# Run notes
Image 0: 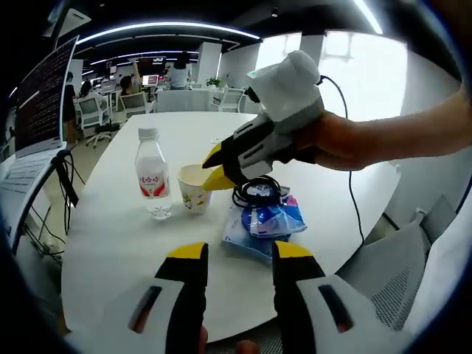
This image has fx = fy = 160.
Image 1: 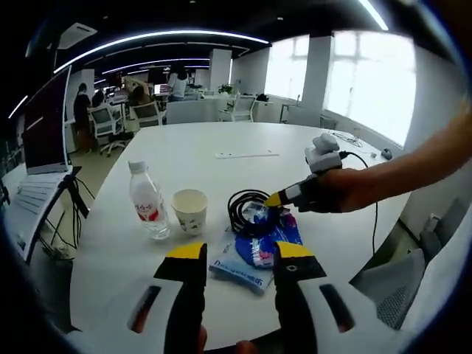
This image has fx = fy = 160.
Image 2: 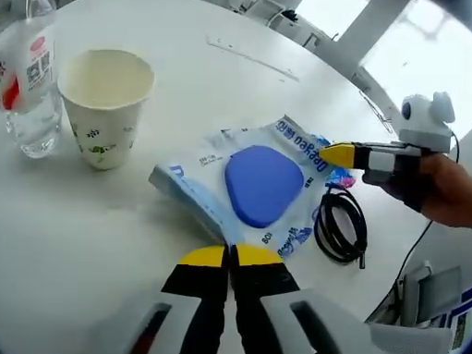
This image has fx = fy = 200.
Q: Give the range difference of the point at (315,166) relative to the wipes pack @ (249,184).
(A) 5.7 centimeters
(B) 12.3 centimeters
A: (A) 5.7 centimeters
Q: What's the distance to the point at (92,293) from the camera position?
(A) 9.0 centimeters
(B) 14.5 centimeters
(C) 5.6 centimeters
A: (A) 9.0 centimeters
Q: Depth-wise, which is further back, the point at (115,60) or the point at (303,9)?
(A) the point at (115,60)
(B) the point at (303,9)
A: (B) the point at (303,9)
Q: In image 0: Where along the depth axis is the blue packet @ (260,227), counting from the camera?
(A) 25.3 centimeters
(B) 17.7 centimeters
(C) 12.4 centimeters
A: (A) 25.3 centimeters
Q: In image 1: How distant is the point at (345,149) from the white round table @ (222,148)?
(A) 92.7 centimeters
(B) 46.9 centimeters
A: (A) 92.7 centimeters
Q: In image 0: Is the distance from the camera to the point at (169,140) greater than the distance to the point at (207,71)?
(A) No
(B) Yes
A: (A) No
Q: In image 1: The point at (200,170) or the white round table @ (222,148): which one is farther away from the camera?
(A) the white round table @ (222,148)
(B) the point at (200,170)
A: (A) the white round table @ (222,148)
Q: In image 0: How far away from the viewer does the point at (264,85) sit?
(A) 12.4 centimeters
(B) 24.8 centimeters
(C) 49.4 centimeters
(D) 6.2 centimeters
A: (A) 12.4 centimeters
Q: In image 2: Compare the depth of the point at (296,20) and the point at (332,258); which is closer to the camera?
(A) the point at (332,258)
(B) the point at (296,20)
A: (A) the point at (332,258)
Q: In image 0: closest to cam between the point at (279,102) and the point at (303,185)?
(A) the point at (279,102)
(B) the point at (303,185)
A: (A) the point at (279,102)
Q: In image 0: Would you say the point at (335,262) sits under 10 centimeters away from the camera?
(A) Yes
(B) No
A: (B) No
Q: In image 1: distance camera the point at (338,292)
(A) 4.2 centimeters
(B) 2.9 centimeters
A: (A) 4.2 centimeters
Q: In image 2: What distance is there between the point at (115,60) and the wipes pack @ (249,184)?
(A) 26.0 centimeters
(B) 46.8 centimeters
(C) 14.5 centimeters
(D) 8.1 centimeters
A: (C) 14.5 centimeters
